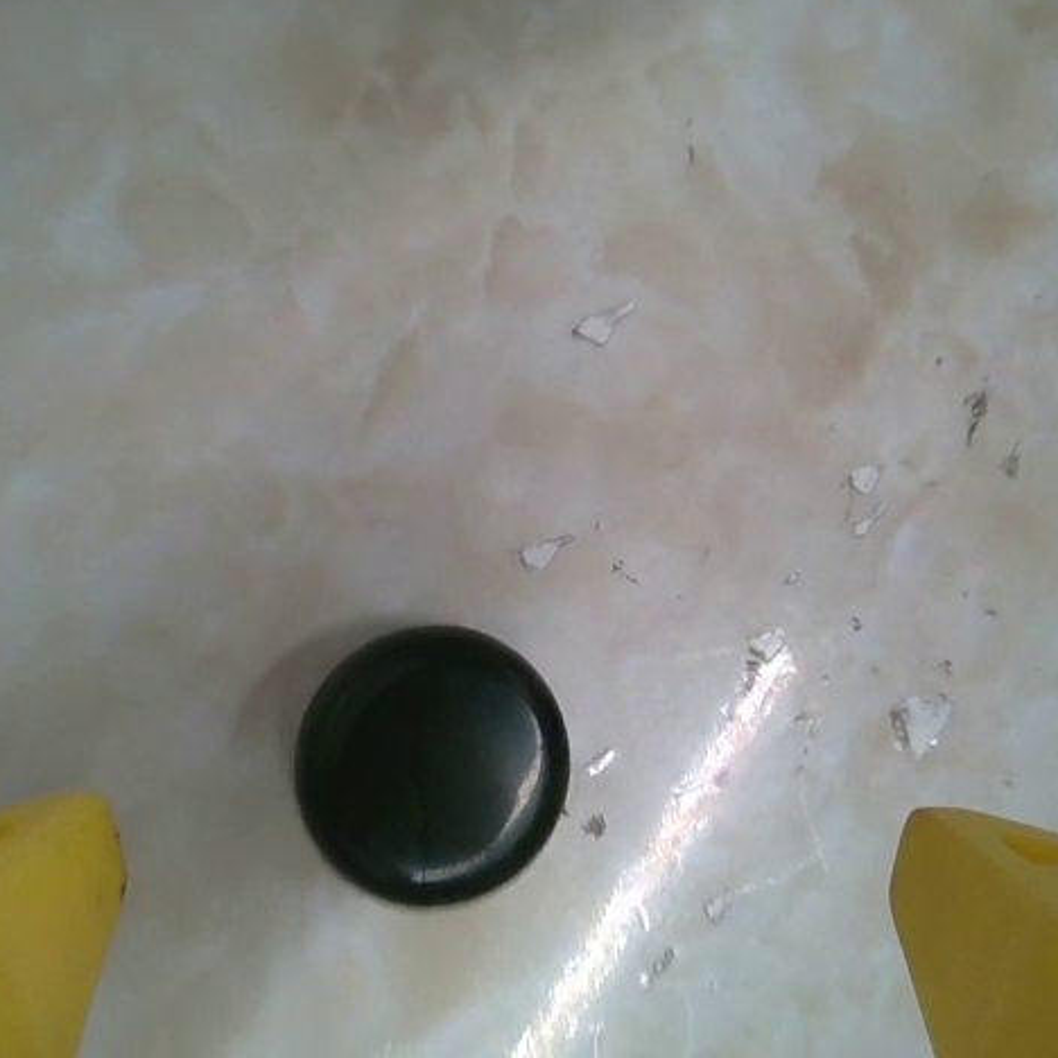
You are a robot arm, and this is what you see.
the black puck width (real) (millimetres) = 48
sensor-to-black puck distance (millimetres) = 151
